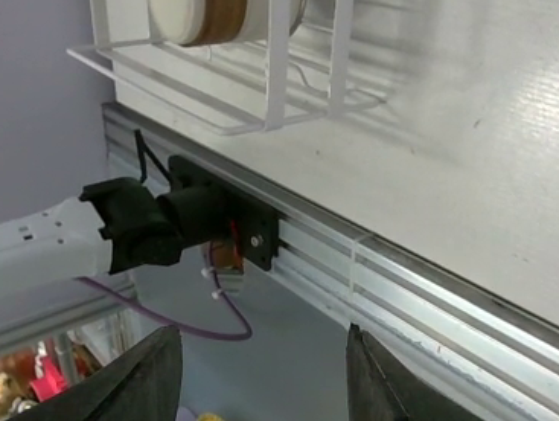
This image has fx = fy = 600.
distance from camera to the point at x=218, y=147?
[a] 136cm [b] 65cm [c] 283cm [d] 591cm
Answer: [b] 65cm
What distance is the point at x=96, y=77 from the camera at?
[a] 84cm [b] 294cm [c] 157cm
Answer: [a] 84cm
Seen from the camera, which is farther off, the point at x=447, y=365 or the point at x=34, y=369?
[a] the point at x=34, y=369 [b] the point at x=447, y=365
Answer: [a] the point at x=34, y=369
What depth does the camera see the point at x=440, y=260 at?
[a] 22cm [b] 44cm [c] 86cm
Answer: [b] 44cm
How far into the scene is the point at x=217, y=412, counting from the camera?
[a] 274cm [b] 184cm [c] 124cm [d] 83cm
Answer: [d] 83cm
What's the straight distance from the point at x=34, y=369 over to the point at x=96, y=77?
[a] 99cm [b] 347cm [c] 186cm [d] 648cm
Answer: [a] 99cm
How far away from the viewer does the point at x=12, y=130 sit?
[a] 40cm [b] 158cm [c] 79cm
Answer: [c] 79cm
